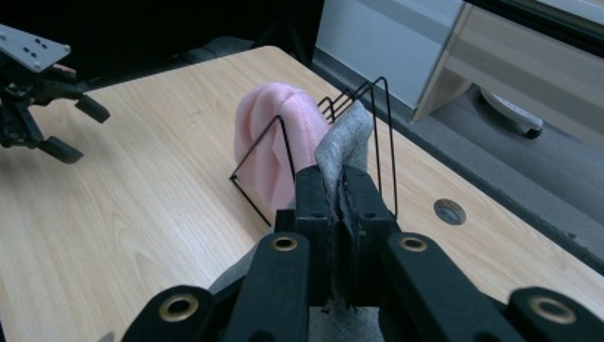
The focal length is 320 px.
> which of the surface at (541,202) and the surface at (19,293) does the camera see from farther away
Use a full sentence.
Of the surface at (541,202) and the surface at (19,293), the more remote from the camera is the surface at (541,202).
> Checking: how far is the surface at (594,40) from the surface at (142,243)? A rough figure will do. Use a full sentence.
In the real scene, the surface at (594,40) and the surface at (142,243) are separated by 108 cm, point to point.
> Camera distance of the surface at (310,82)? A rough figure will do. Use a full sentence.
The range from the camera to the surface at (310,82) is 68 cm.
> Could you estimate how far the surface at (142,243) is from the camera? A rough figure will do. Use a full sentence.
Along the camera's viewing axis, the surface at (142,243) is 38 cm out.
